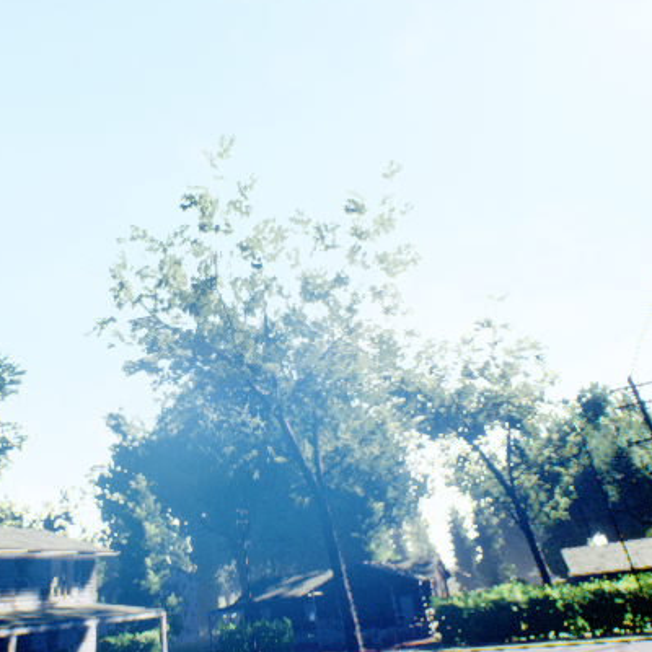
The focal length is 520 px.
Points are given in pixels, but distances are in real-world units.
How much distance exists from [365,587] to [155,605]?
22262 millimetres

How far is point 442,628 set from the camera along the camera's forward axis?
38.9 m

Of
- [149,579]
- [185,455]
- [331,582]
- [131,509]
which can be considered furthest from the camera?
[185,455]

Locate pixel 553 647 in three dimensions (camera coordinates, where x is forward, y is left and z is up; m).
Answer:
(32.12, -13.07, -19.27)

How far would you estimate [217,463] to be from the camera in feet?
214

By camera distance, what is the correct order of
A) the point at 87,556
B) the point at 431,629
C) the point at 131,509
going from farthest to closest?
the point at 131,509 > the point at 431,629 > the point at 87,556

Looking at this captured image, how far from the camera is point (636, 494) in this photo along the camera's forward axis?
247ft

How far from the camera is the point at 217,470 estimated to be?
68006 mm

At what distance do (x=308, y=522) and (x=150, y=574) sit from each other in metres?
27.0

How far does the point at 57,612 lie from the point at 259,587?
37.3m

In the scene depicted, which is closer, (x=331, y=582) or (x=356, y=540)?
(x=331, y=582)

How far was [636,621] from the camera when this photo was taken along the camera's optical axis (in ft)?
116

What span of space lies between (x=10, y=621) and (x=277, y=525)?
5635 centimetres

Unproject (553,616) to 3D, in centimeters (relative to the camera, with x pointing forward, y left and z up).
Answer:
(3651, -1479, -1975)

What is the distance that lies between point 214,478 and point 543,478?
39565mm

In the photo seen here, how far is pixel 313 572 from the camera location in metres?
58.0

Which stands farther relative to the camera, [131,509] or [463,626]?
[131,509]

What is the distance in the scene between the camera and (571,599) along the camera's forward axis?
36610 mm

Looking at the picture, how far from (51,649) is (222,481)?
4243cm

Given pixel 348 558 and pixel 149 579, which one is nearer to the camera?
pixel 149 579

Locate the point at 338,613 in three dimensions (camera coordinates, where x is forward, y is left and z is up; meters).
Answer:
(51.48, -0.83, -29.22)

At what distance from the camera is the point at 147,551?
52.5 meters

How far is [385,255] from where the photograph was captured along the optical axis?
76.3ft
